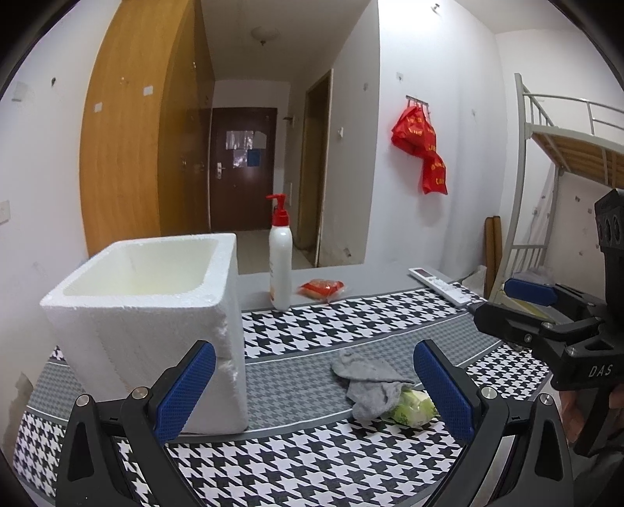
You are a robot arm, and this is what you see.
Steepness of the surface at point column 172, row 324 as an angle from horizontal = 90°
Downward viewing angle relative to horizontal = 19°
